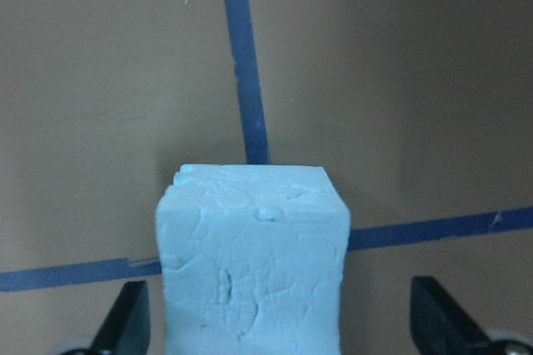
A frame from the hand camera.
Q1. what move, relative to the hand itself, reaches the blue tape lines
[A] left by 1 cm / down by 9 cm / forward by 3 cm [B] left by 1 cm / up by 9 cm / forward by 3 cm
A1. B

